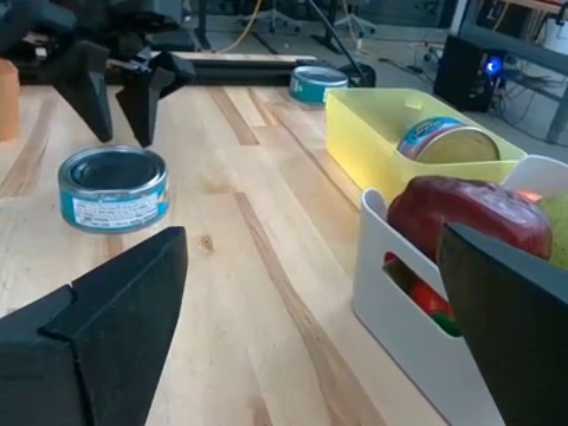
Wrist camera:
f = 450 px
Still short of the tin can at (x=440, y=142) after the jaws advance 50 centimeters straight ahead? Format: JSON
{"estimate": false}
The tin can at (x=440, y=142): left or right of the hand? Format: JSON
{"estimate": "right"}
